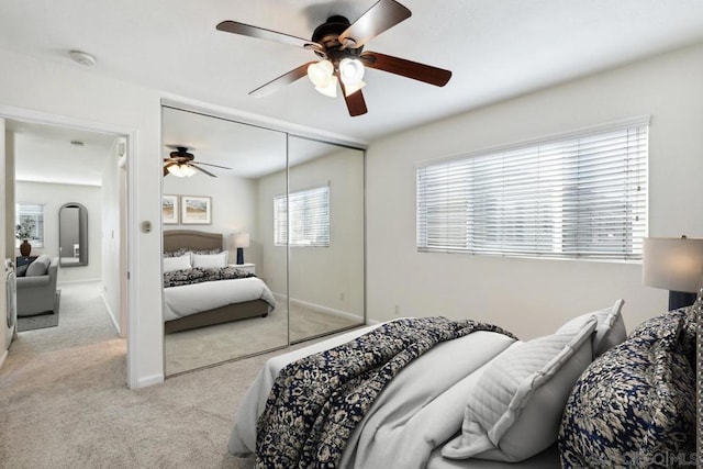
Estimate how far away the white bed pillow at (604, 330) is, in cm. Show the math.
Opposite edges: (556, 332), (624, 301)
Actual size ≈ 29.7 cm
Size in pixels = √((624 - 556)² + (332 - 301)²) = 75 px
Focal length ≈ 340 px
Depth = focal length · actual size / size in pixels = 340 · 29.7 / 75 = 134.6 cm
